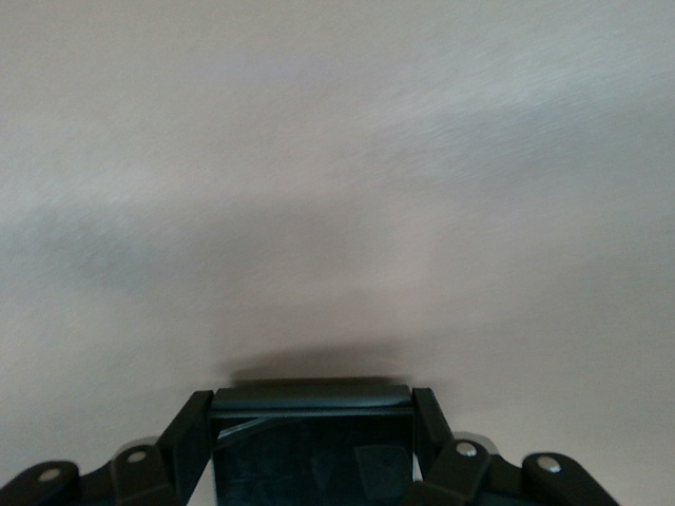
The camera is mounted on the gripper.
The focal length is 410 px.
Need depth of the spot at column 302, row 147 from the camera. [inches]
5.7

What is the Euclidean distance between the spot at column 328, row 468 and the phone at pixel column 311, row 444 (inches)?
0.4

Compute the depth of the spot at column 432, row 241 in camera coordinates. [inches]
6.0

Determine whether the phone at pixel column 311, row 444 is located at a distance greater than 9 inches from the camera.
No.

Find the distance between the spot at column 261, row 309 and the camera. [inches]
6.1

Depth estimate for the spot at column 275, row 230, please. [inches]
5.9

